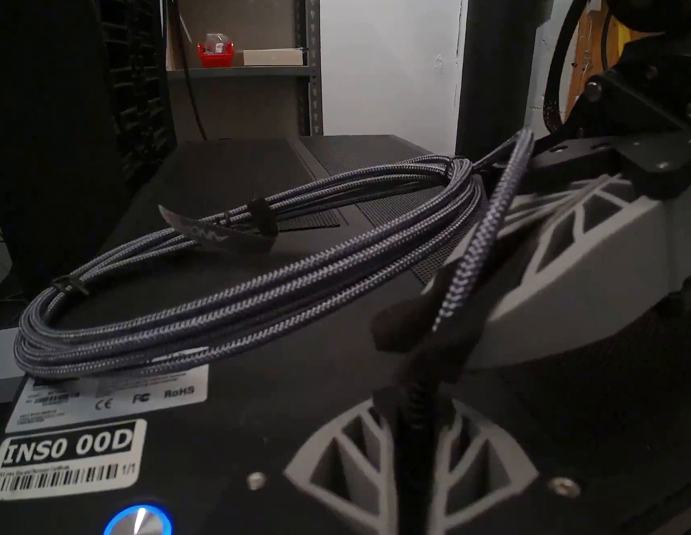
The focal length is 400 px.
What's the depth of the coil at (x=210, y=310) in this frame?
The coil at (x=210, y=310) sits about 116 mm away.
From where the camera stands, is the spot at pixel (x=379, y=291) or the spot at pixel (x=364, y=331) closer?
That's the spot at pixel (x=364, y=331).
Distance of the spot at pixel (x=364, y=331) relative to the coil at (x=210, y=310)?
About 66 mm, straight-line.
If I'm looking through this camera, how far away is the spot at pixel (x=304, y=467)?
79 mm, roughly.
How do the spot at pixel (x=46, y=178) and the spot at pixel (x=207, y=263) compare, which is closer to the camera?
Closer: the spot at pixel (x=207, y=263)
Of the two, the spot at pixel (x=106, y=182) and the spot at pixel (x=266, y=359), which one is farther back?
the spot at pixel (x=106, y=182)
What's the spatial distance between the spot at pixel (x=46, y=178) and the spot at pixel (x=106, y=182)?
approx 58 mm
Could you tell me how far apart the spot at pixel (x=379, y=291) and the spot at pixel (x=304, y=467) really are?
118 mm or so.
